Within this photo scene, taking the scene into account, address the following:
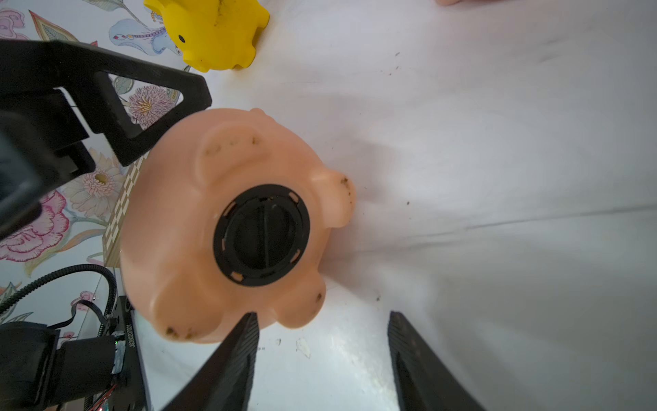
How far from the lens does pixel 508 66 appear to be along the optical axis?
109 millimetres

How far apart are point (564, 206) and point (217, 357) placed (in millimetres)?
132

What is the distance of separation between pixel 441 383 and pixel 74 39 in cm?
67.2

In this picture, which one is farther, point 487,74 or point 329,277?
point 329,277

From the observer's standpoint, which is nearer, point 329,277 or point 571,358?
point 571,358

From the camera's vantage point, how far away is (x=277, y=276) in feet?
0.355

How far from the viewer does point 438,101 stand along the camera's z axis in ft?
0.415

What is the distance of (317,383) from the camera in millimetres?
134

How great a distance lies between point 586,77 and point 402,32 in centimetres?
10.0

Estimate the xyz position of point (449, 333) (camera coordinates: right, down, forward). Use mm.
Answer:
(57, 56, 101)

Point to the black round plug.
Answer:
(261, 235)

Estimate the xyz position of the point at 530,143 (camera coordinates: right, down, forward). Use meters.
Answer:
(0.089, -0.021, 0.097)

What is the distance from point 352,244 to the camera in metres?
0.141

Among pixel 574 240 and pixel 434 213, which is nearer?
pixel 574 240

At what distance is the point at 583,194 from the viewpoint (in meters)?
0.085

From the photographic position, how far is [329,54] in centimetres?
19.7

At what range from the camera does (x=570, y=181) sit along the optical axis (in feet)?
0.287

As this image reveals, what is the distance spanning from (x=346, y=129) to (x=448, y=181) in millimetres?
77
